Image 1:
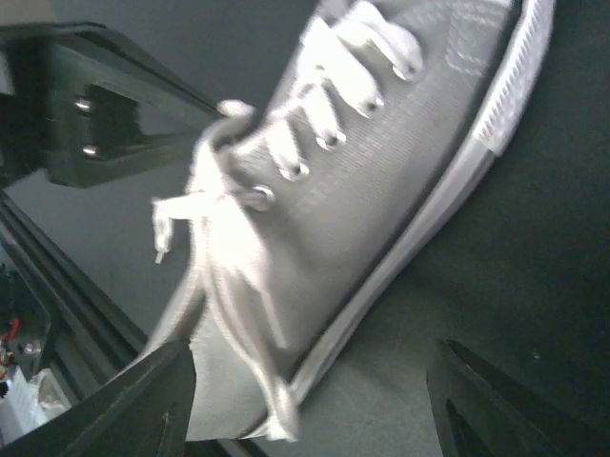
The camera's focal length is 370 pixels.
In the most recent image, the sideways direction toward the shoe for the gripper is right.
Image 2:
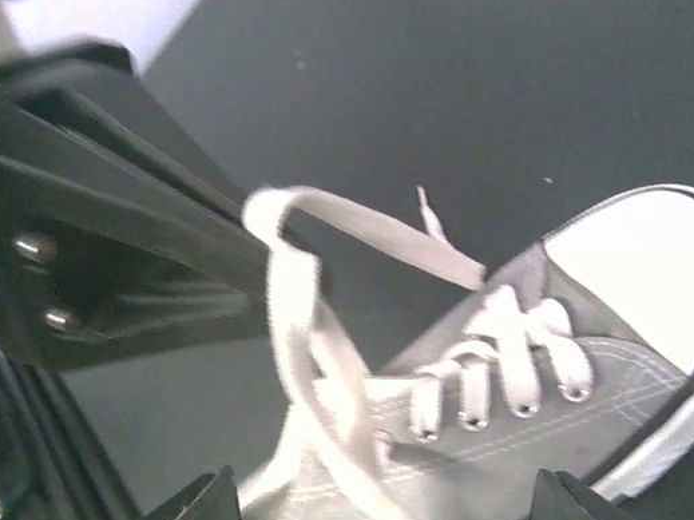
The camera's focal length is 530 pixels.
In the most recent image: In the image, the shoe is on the right.
